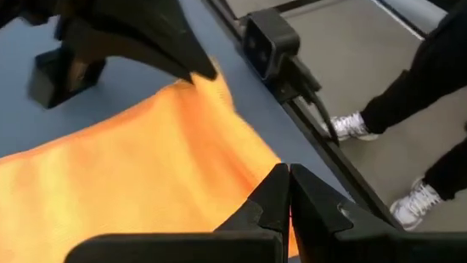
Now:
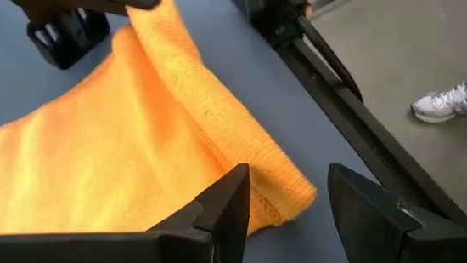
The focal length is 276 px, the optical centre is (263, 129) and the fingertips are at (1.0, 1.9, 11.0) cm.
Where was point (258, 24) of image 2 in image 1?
[269, 84]
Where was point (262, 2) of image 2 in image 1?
[278, 71]
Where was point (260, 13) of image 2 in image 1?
[274, 78]
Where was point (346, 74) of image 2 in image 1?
[333, 132]
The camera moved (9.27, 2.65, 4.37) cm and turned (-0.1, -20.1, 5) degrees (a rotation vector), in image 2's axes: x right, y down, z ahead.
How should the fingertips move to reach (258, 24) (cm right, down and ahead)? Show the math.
In image 1: (269, 84)
Lens distortion: small
Corrected for the turn = (269, 84) rotated by (0.1, 20.1, -5) degrees = (366, 75)
Disparity in x = 366 - 258 = 108 px
Pixels from centre = 366 - 263 = 103 px
Depth = (focal length · move right - pixels from centre · move ahead) / disparity = (276 · 9.27 - 103 · 4.37) / 108 = (2558.52 - 450.11) / 108 = 2108.41 / 108 = 19.5 cm
Right of the camera = (x - centre x) · depth / focal length = (258 - 263) · 19.5 / 276 = -0.4 cm
Down from the camera = (y - centre y) · depth / focal length = (24 - 129) · 19.5 / 276 = -7.4 cm
From the fingertips = (right, down, depth) - fingertips = (-0.4, -7.4, 19.5) - (1.0, 1.9, 11.0) = (-1.4, -9.3, 8.5) cm
Would closing now pinch that exact spot? no
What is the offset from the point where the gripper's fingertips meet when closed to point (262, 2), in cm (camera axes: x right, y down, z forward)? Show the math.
In image 1: (278, 71)
Lens distortion: small
Corrected for the turn = (278, 71) rotated by (0.1, 20.1, -5) degrees = (375, 60)
Disparity in x = 375 - 262 = 113 px
Pixels from centre = 375 - 263 = 112 px
Depth = (focal length · move right - pixels from centre · move ahead) / disparity = (276 · 9.27 - 112 · 4.37) / 113 = (2558.52 - 489.44) / 113 = 2069.08 / 113 = 18.3 cm
Right of the camera = (x - centre x) · depth / focal length = (262 - 263) · 18.3 / 276 = -0.1 cm
Down from the camera = (y - centre y) · depth / focal length = (2 - 129) · 18.3 / 276 = -8.4 cm
From the fingertips = (right, down, depth) - fingertips = (-0.1, -8.4, 18.3) - (1.0, 1.9, 11.0) = (-1.1, -10.3, 7.3) cm
Would closing now pinch that exact spot? no
